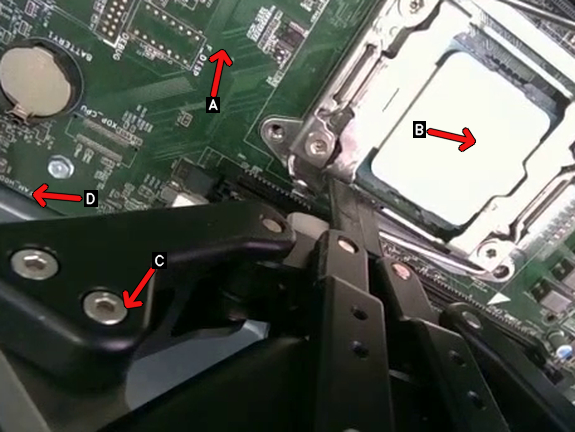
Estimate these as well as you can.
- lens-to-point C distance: 73 mm.
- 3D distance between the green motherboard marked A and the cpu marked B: 79 mm.
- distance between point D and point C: 116 mm.
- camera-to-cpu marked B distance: 149 mm.
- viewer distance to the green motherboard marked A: 148 mm.
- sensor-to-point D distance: 170 mm.
